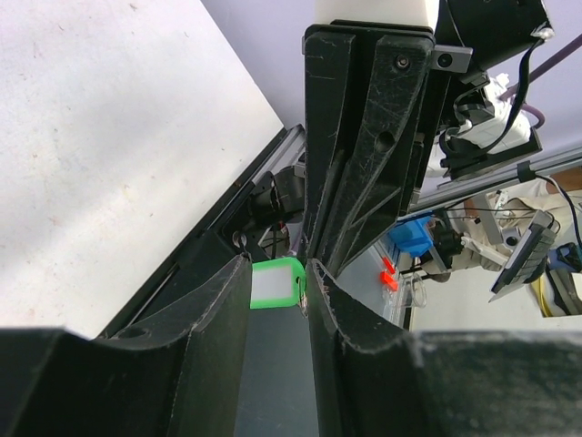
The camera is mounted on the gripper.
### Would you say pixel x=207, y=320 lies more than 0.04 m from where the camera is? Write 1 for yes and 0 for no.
1

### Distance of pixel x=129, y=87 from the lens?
0.522 m

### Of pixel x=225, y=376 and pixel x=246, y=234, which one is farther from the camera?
Pixel x=246, y=234

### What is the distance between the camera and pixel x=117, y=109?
0.498 m

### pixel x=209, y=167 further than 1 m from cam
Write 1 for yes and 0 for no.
0

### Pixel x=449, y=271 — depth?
1.538 m

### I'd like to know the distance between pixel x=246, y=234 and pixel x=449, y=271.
1.216 m

